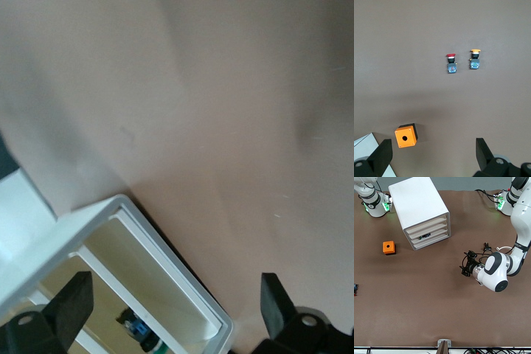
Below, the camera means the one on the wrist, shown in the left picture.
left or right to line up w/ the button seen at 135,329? Hmm, left.
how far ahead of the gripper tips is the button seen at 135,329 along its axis The button seen at 135,329: 212 millimeters.
